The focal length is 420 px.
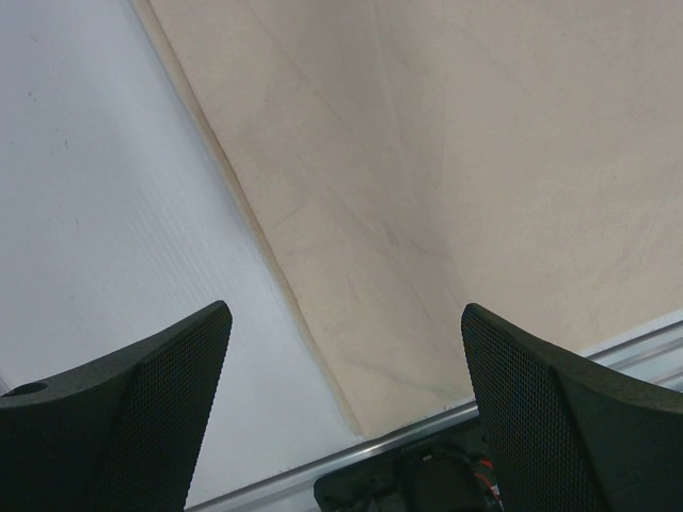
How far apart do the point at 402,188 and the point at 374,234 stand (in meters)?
0.037

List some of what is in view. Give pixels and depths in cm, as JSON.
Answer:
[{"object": "tan cloth sheet", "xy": [448, 160], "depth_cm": 27.9}]

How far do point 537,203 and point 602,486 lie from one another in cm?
25.8

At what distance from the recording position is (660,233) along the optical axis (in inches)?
12.49

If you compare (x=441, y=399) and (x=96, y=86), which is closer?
(x=96, y=86)

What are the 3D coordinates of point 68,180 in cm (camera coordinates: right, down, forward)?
(-17.3, -4.8, 25.4)

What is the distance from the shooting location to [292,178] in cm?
26.9

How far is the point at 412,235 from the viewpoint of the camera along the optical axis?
29.2cm

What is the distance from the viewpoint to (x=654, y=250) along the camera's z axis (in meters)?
0.321

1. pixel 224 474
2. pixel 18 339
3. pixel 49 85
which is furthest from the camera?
pixel 224 474

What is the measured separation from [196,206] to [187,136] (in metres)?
0.044

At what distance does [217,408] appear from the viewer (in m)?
0.315

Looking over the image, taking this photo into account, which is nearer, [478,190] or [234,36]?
[234,36]

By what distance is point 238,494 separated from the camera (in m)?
0.342

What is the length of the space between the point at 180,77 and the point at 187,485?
22.1cm

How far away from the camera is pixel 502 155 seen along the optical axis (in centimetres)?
28.3

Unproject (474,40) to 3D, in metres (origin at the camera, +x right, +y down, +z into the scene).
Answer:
(0.078, -0.137, 0.258)

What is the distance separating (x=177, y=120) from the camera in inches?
9.89
